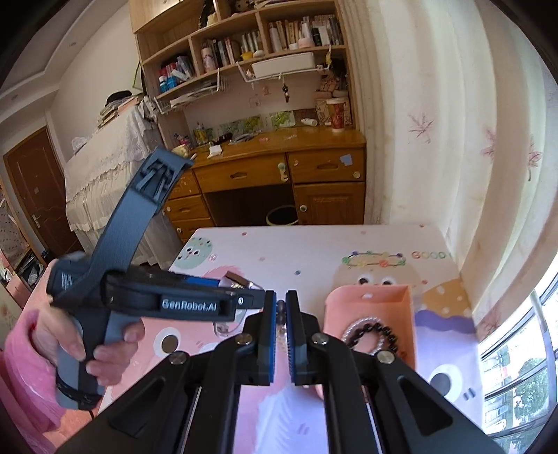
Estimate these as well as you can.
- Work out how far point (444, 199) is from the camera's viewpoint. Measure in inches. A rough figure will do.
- It's 15 inches away.
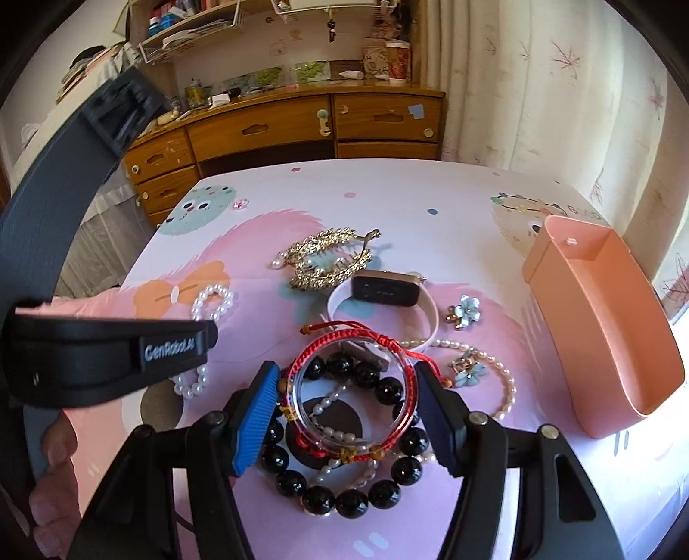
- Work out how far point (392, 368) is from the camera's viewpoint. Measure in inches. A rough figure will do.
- It's 6 inches away.
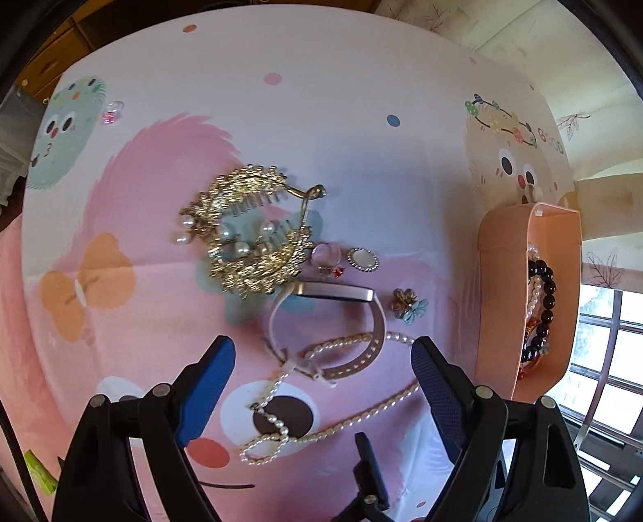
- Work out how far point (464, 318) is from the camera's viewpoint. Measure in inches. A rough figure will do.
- It's 7 inches away.
